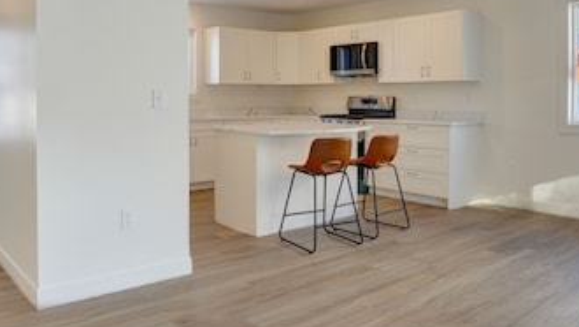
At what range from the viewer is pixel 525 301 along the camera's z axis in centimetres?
337

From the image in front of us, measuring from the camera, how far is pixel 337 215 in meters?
5.24

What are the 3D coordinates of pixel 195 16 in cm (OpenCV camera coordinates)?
(-126, -196, 720)

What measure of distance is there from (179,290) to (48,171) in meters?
1.05

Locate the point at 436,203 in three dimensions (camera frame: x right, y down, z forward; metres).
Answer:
(1.55, 0.40, 6.04)

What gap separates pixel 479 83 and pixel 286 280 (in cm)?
361

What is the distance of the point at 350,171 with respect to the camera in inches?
240

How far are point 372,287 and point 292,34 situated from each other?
4876 mm

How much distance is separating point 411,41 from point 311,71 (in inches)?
66.2

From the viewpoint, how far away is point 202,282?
141 inches

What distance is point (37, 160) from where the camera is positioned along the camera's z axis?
3.04 metres

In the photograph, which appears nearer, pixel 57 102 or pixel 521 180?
pixel 57 102

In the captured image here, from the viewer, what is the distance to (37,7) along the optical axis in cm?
294

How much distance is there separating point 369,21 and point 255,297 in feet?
15.4

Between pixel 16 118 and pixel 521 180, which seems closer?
pixel 16 118

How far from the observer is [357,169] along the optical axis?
6.17 meters

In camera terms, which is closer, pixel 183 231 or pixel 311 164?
pixel 183 231

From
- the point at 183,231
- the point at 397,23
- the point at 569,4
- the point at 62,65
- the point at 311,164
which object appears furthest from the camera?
the point at 397,23

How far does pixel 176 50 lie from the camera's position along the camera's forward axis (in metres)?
3.47

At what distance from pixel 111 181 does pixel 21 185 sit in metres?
0.56

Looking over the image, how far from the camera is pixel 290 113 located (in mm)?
8294

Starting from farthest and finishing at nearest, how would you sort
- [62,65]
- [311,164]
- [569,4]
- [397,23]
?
[397,23], [569,4], [311,164], [62,65]

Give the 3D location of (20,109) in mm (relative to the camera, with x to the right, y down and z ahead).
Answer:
(-1653, -329, 3318)
